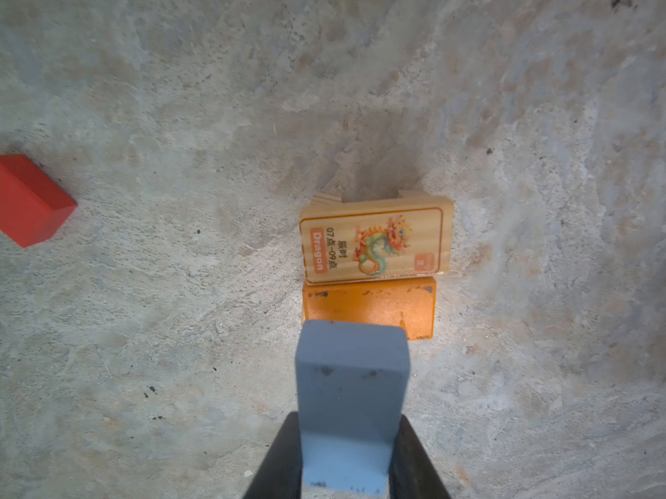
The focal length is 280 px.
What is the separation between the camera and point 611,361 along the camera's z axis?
180 millimetres

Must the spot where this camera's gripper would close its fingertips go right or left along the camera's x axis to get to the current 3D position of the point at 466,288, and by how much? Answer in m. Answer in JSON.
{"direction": "right", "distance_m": 0.079}

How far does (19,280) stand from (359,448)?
0.714 feet

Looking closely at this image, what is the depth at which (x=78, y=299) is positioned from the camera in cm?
17.4

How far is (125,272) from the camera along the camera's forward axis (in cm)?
16.7

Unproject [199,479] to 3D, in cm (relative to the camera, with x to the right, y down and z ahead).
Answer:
(-11.3, 18.2, 22.9)

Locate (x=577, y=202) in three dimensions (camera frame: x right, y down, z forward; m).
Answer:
(0.131, -0.023, 0.147)

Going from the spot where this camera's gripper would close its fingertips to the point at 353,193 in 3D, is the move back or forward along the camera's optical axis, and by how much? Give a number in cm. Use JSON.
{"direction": "forward", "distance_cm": 5.7}

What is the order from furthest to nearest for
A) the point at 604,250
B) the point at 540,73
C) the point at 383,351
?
1. the point at 604,250
2. the point at 540,73
3. the point at 383,351

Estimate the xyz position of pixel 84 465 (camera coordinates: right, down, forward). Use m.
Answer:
(-0.205, 0.167, 0.227)

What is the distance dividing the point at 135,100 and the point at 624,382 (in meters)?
0.338

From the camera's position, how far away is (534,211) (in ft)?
0.488

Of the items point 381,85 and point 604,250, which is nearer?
point 381,85

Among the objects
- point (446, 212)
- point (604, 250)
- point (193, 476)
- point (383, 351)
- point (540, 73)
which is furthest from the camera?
point (193, 476)

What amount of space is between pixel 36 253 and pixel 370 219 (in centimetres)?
19.2

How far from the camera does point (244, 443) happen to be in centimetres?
21.3

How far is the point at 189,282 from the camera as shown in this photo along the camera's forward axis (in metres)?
0.168

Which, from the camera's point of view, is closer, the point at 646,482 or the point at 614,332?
the point at 614,332

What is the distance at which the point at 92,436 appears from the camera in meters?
0.215

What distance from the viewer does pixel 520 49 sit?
12.6 centimetres

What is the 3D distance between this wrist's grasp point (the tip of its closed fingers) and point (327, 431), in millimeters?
15

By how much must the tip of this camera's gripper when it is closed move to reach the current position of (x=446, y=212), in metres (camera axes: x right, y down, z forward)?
(0.041, -0.069, 0.015)

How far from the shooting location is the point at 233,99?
0.136m

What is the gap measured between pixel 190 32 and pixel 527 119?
6.20 inches

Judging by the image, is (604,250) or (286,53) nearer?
(286,53)

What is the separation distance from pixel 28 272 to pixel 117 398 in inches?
3.79

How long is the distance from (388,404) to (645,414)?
0.264 m
